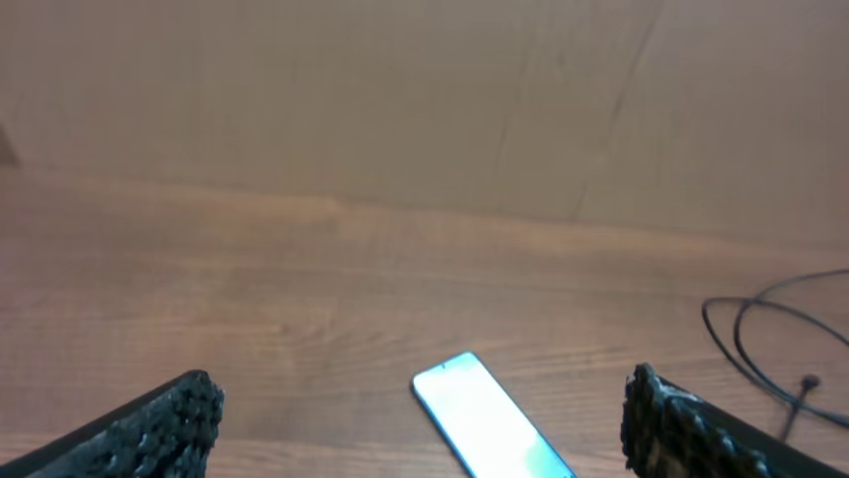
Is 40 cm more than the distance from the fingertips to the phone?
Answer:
Yes.
